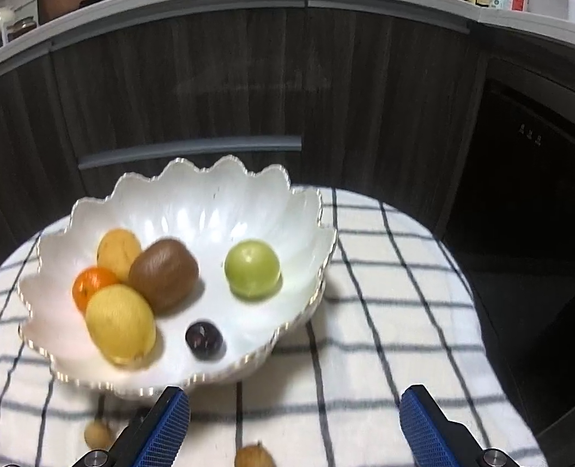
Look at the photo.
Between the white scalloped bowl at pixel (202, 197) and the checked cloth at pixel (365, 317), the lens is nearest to the checked cloth.
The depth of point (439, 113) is 28 inches.
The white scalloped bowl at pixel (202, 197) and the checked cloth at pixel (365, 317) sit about 9 inches from each other.
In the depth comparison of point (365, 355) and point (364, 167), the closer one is point (365, 355).
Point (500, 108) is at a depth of 22 inches.
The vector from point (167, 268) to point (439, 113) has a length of 28 inches.
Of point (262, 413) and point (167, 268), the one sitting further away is point (167, 268).
